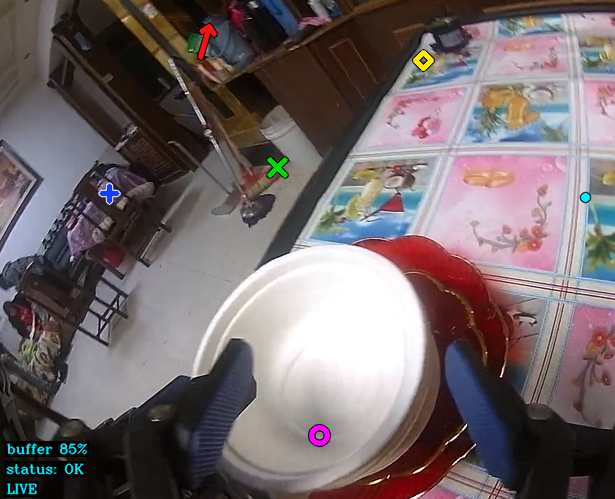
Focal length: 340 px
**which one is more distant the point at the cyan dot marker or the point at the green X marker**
The point at the green X marker.

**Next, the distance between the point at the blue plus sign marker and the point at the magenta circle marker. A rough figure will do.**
315 cm.

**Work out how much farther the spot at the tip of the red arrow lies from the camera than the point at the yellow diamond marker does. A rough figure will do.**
98 cm.

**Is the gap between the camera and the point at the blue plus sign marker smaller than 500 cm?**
Yes.

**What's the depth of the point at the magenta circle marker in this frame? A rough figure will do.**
18 cm.

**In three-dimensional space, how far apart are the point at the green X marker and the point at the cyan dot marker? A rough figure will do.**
225 cm.

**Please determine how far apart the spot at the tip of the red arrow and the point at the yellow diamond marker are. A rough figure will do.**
150 cm.

